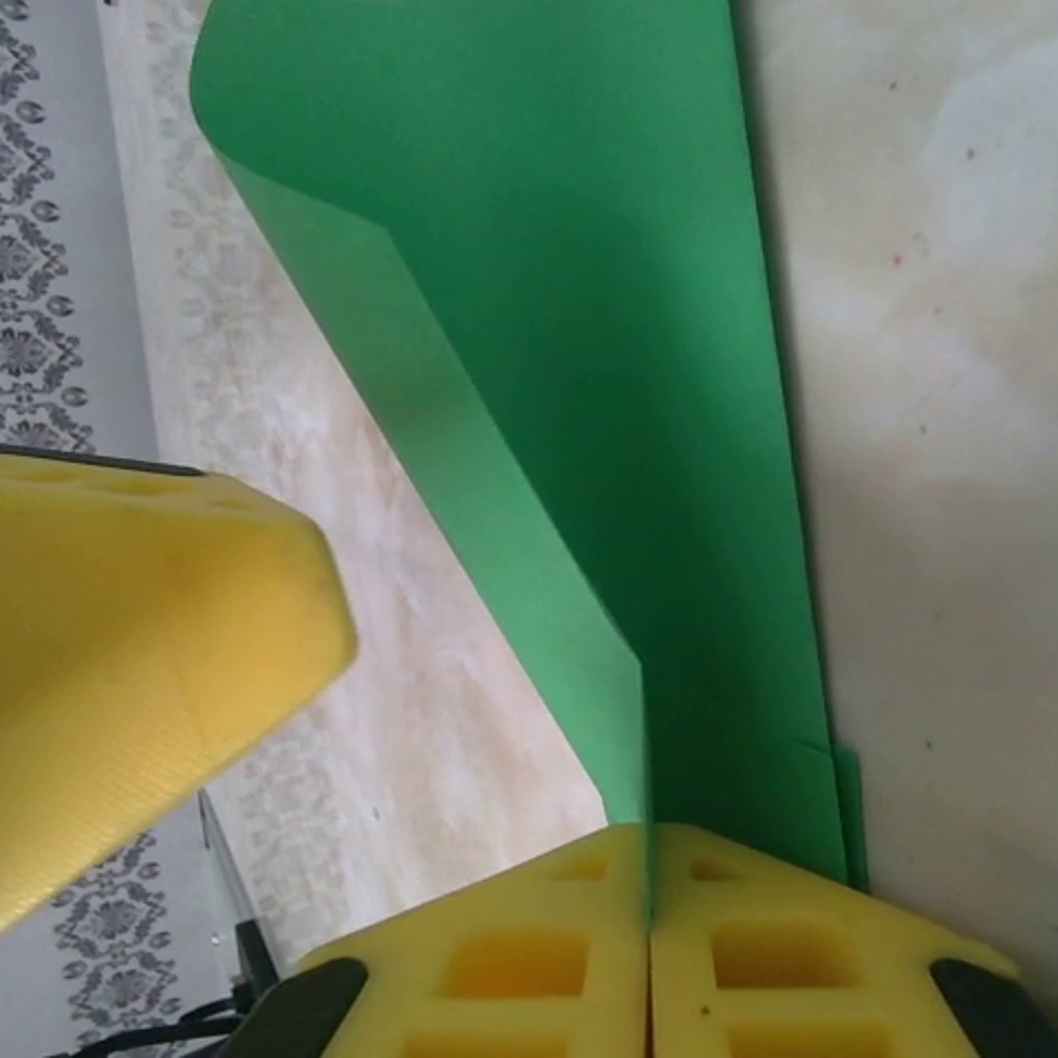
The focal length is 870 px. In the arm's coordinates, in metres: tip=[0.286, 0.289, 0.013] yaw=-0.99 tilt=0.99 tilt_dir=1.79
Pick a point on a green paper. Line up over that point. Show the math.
Green paper: at (497, 188)
Going straight down, the gripper lands at: (707, 847)
Gap right in the picture ~ -0.025 m
Gap up in the picture ~ 0.074 m
Picture right, in the arm's axes = (cos(yaw), sin(yaw)) = (cos(-0.99), sin(-0.99)) = (0.549, -0.836)
Picture up, in the arm's axes = (-sin(yaw), cos(yaw)) = (0.836, 0.549)
Move = gap right * picture right + gap up * picture up = -0.025 * (0.549, -0.836) + 0.074 * (0.836, 0.549) = (0.048, 0.062) m
Target = tip + move = (0.286, 0.289) + (0.048, 0.062) = (0.334, 0.351) m
Distance to move = sqrt(0.048**2 + 0.062**2) = 0.078 m
Lined up before moving (within 0.02 m)? 0.078 >= 0.02, so no
